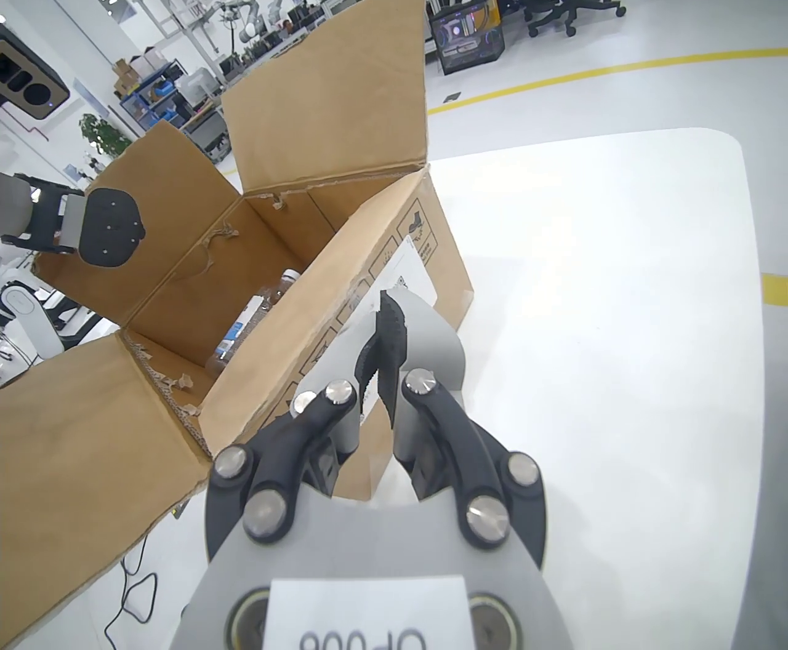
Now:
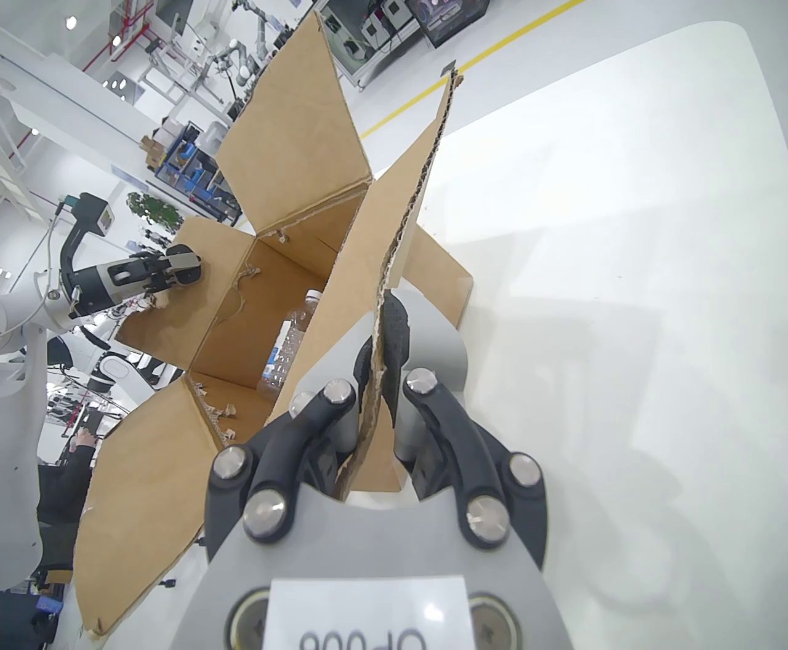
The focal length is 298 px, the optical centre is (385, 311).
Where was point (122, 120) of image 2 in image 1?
[101, 36]
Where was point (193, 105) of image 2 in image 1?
[185, 44]
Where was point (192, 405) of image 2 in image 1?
[134, 367]
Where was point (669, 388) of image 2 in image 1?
[632, 438]
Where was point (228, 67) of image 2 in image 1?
[235, 19]
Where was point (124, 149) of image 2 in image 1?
[94, 65]
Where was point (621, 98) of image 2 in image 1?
[626, 174]
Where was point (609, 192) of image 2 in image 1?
[602, 253]
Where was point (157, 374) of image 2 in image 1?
[64, 319]
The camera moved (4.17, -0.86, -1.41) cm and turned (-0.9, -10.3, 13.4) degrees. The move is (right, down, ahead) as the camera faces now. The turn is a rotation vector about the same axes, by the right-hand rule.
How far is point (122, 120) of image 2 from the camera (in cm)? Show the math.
Same point in image 1: (101, 36)
Lens distortion: too large to triangulate
Depth by eye ≈ 448.7 cm
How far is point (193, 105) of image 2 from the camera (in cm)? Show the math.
Same point in image 1: (185, 44)
Lens distortion: too large to triangulate
Depth by eye ≈ 474.9 cm
